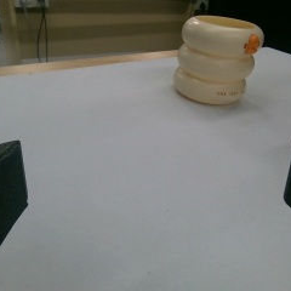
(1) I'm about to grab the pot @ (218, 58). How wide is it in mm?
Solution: Roughly 98mm.
